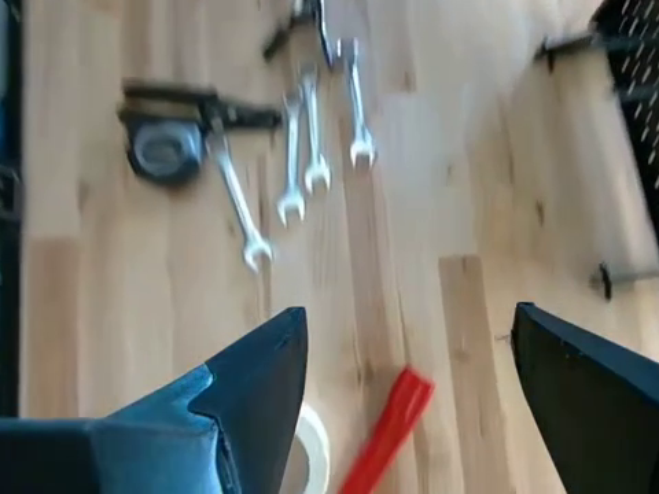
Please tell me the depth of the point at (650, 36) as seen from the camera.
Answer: About 38.9 cm.
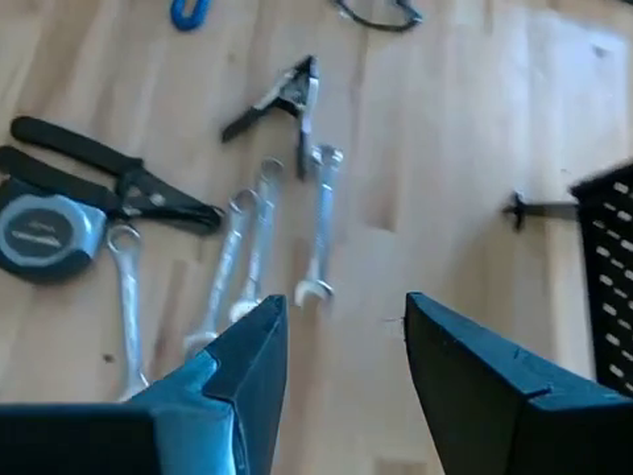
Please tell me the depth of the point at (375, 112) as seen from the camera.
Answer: About 39.0 cm.
